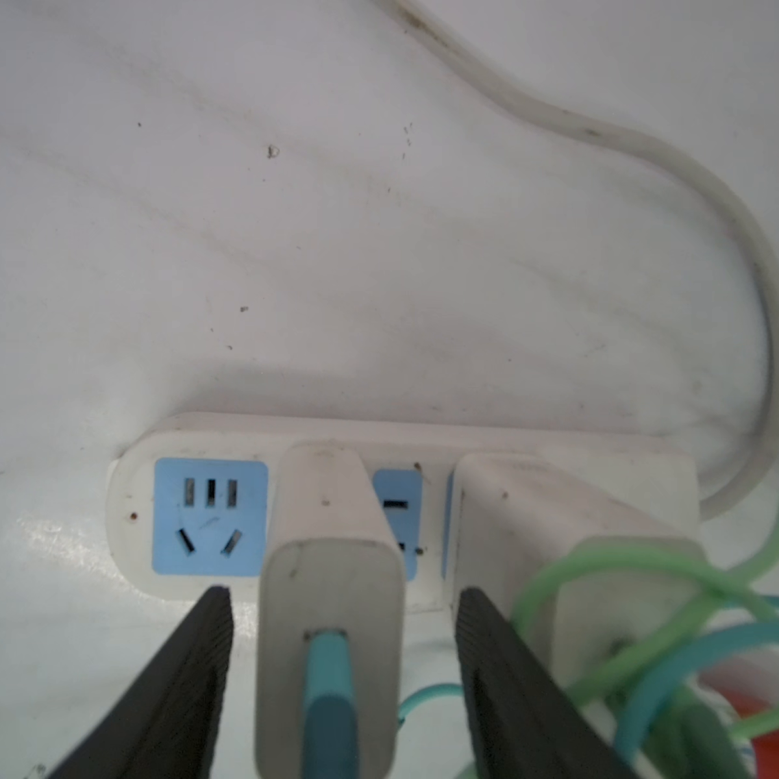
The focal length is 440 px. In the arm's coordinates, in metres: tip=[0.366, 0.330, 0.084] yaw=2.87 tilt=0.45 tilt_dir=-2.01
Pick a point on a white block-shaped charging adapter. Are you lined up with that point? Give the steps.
White block-shaped charging adapter: pixel (335, 574)
Going straight down, the gripper lands at: (347, 621)
Offset right in the picture ≈ -0.004 m
Offset up in the picture ≈ 0.019 m
Picture right, in the arm's axes = (cos(yaw), sin(yaw)) = (cos(2.87), sin(2.87)) = (-0.963, 0.268)
Picture up, in the arm's axes = (-sin(yaw), cos(yaw)) = (-0.268, -0.963)
Move = offset right × picture right + offset up × picture up = -0.004 × (-0.963, 0.268) + 0.019 × (-0.268, -0.963) = (-0.001, -0.019) m
Target = tip + move = (0.366, 0.330) + (-0.001, -0.019) = (0.365, 0.311) m
Distance to move = √((-0.001)² + (-0.019)²) = 0.019 m
Lined up (within 0.02 m)? 0.019 < 0.02, so yes
